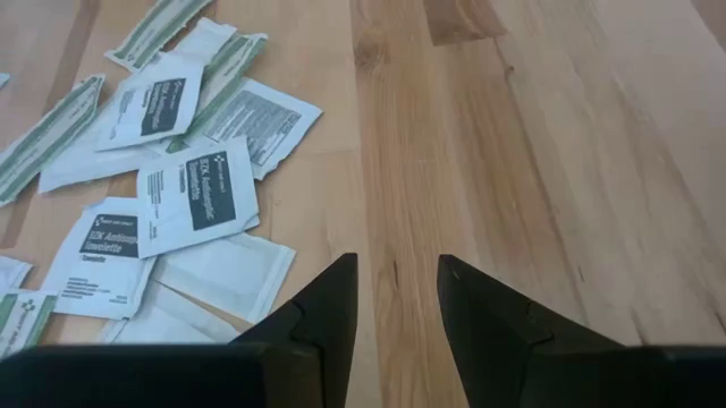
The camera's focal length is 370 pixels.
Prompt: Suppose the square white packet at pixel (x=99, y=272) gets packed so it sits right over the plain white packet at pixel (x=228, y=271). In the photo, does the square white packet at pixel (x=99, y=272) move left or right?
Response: right

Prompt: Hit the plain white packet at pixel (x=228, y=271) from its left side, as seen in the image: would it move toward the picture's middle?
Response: yes

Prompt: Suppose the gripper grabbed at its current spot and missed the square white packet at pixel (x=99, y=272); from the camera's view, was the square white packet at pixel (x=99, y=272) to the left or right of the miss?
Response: left

